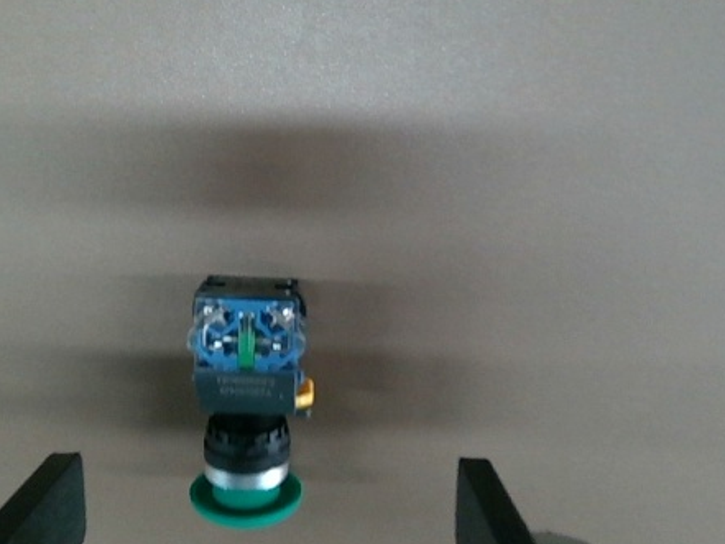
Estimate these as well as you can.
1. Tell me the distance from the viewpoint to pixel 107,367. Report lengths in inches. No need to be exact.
Close to 9 inches.
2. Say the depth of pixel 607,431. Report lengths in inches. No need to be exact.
I'd say 10 inches.
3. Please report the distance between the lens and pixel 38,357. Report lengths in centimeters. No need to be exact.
It's 22 centimeters away.
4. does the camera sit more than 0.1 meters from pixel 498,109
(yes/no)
Yes
